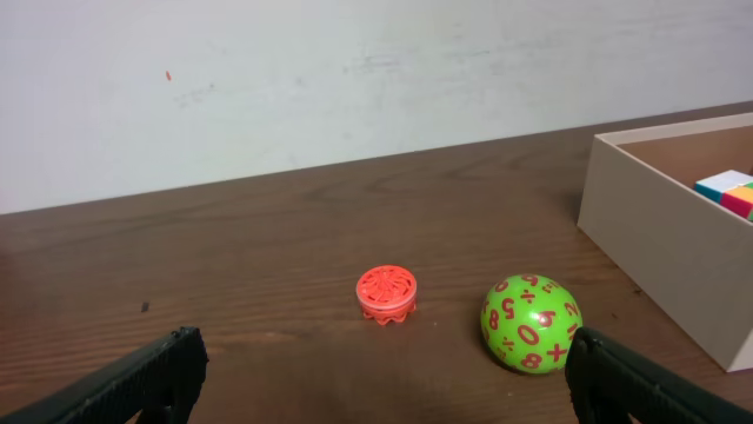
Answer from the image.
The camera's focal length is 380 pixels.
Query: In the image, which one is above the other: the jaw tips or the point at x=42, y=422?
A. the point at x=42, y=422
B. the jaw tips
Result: B.
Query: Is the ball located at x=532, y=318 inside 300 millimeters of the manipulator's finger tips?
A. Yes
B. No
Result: A.
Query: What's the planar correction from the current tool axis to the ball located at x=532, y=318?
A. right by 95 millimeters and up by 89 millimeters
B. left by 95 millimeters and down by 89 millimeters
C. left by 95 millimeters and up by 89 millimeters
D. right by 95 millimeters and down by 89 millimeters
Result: D.
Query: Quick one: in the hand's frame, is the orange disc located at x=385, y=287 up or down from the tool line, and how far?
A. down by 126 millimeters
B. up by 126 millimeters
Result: A.
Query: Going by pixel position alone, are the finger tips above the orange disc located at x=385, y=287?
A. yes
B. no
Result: B.
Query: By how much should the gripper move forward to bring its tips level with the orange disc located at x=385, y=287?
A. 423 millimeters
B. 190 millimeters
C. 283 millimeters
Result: B.
